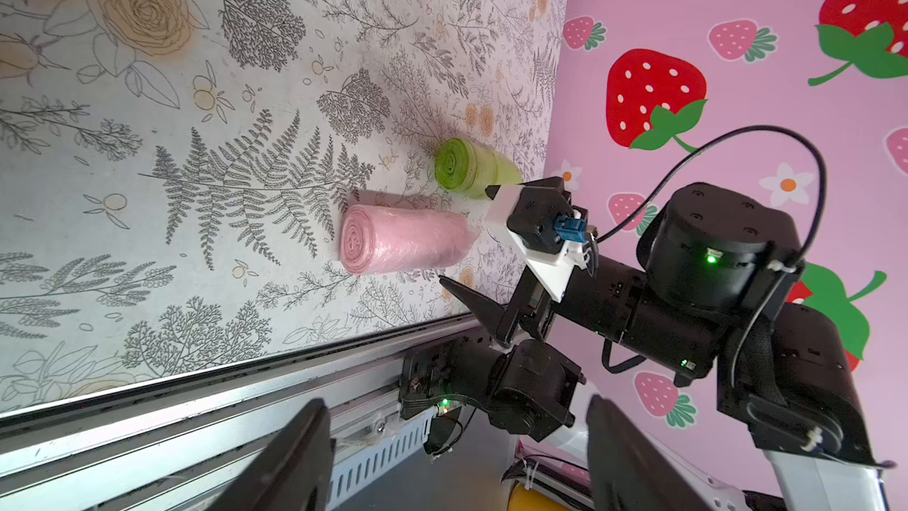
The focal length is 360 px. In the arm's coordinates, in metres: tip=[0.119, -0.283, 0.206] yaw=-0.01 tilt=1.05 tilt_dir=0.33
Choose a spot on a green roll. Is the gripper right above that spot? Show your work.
Green roll: pixel (472, 166)
Where the gripper would land: (150, 271)
Error right in the image ≈ 0.257 m
Error up in the image ≈ 0.037 m
Image right, in the arm's axes = (cos(yaw), sin(yaw)) = (cos(-0.01), sin(-0.01)) = (1.000, -0.010)
Image up, in the arm's axes = (-sin(yaw), cos(yaw)) = (0.010, 1.000)
Move = error right × image right + error up × image up = 0.257 × (1.000, -0.010) + 0.037 × (0.010, 1.000) = (0.257, 0.034) m
Goal = tip + move = (0.119, -0.283) + (0.257, 0.034) = (0.376, -0.249) m
Distance to move = √(0.257² + 0.034²) = 0.259 m
Lined up (within 0.02 m)? 0.259 ≥ 0.02, so no
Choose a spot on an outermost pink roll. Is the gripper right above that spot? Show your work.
Outermost pink roll: pixel (389, 238)
Where the gripper would land: (150, 271)
Error right in the image ≈ 0.138 m
Error up in the image ≈ -0.010 m, ignoring height (the point only appears above the landing spot because of the viewpoint)
Image right, in the arm's axes = (cos(yaw), sin(yaw)) = (cos(-0.01), sin(-0.01)) = (1.000, -0.010)
Image up, in the arm's axes = (-sin(yaw), cos(yaw)) = (0.010, 1.000)
Move = error right × image right + error up × image up = 0.138 × (1.000, -0.010) + (-0.010) × (0.010, 1.000) = (0.138, -0.011) m
Goal = tip + move = (0.119, -0.283) + (0.138, -0.011) = (0.257, -0.294) m
Distance to move = √(0.138² + (-0.011)²) = 0.138 m
Lined up (within 0.02 m)? 0.138 ≥ 0.02, so no
